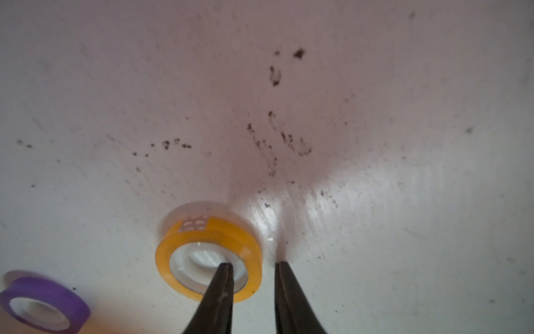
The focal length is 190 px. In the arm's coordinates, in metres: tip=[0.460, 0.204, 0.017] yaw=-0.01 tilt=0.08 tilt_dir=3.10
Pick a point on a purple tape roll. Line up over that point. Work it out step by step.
Purple tape roll: pixel (65, 316)
Where the gripper would land: (260, 274)
Gap right in the picture ≈ -0.135 m
Gap up in the picture ≈ -0.056 m
Picture right, in the arm's axes = (cos(yaw), sin(yaw)) = (cos(-0.01), sin(-0.01)) = (1.000, -0.010)
Picture up, in the arm's axes = (-sin(yaw), cos(yaw)) = (0.010, 1.000)
Move = gap right × picture right + gap up × picture up = -0.135 × (1.000, -0.010) + (-0.056) × (0.010, 1.000) = (-0.136, -0.055) m
Goal = tip + move = (0.460, 0.204) + (-0.136, -0.055) = (0.324, 0.149) m
Distance to move = √((-0.136)² + (-0.055)²) = 0.147 m
Lined up already (within 0.02 m)? 0.147 ≥ 0.02, so no
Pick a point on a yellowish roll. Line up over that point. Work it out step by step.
Yellowish roll: pixel (199, 234)
Where the gripper would land: (260, 274)
Gap right in the picture ≈ -0.027 m
Gap up in the picture ≈ 0.026 m
Picture right, in the arm's axes = (cos(yaw), sin(yaw)) = (cos(-0.01), sin(-0.01)) = (1.000, -0.010)
Picture up, in the arm's axes = (-sin(yaw), cos(yaw)) = (0.010, 1.000)
Move = gap right × picture right + gap up × picture up = -0.027 × (1.000, -0.010) + 0.026 × (0.010, 1.000) = (-0.027, 0.026) m
Goal = tip + move = (0.460, 0.204) + (-0.027, 0.026) = (0.433, 0.230) m
Distance to move = √((-0.027)² + 0.026²) = 0.037 m
Lined up already (within 0.02 m)? 0.037 ≥ 0.02, so no
